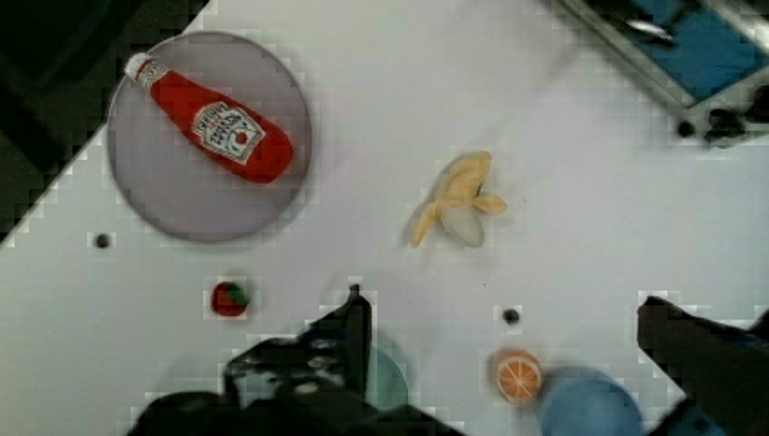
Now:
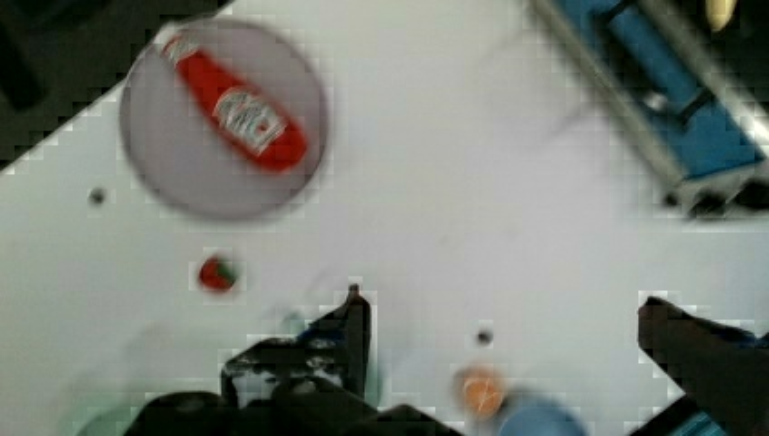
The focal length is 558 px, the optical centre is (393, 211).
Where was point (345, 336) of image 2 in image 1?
on the gripper
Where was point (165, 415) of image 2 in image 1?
on the gripper
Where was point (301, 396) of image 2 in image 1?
on the gripper
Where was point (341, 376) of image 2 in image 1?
on the gripper
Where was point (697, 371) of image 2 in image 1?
on the gripper
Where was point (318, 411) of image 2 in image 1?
on the gripper
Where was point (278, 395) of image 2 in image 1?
on the gripper
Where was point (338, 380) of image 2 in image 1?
on the gripper
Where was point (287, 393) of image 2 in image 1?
on the gripper
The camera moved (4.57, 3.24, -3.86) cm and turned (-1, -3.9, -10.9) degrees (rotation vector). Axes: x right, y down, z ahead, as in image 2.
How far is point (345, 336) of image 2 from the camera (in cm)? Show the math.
Same point in image 1: it moves with the camera, so can't triangulate
Depth ≈ 12.6 cm
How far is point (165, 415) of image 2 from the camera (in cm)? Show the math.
Same point in image 1: it moves with the camera, so can't triangulate
Depth ≈ 9.3 cm
